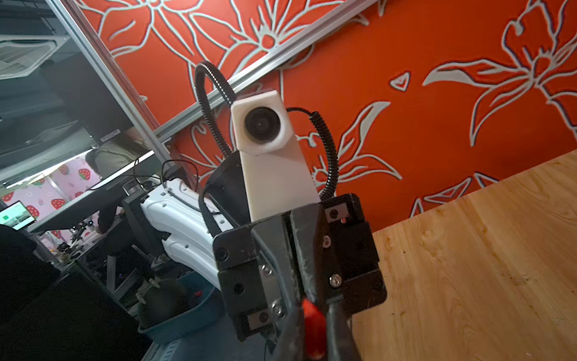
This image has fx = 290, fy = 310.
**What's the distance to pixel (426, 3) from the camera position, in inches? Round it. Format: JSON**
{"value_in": 19}

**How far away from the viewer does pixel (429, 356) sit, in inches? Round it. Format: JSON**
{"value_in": 15}

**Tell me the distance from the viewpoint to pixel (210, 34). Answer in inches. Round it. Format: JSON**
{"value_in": 24}

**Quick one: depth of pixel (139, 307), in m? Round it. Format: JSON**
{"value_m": 0.79}

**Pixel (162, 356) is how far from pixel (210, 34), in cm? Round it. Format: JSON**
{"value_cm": 70}

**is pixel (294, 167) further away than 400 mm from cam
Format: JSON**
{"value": false}

